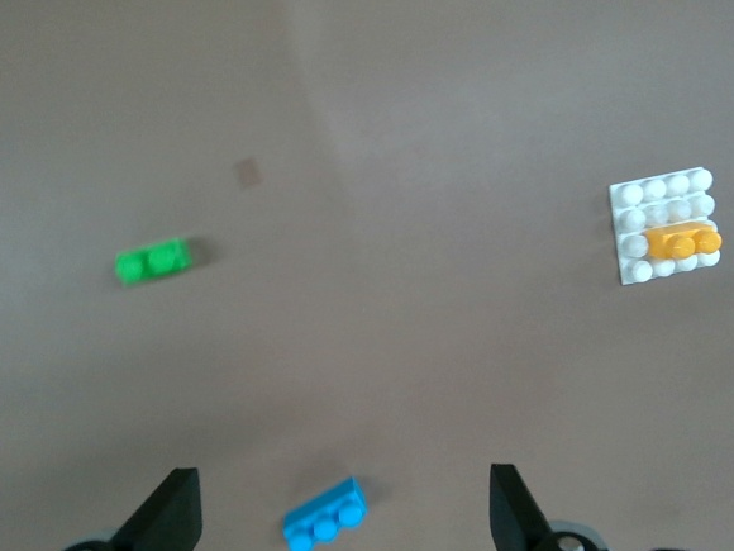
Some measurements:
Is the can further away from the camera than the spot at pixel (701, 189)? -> no can visible
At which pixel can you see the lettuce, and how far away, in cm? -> not in view
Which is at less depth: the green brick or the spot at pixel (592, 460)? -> the green brick
